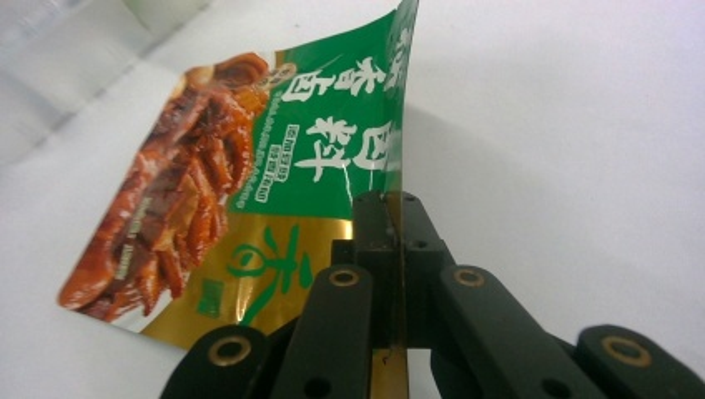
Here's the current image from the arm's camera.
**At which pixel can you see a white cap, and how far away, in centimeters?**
I don't see the white cap anywhere in the frame.

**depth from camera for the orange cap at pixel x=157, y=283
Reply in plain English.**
I can't answer that: there isn't an orange cap in the photo.

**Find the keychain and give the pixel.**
I don't see the keychain anywhere in the frame.

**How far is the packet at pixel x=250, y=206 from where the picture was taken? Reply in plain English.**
Estimated at 17.8 centimetres.

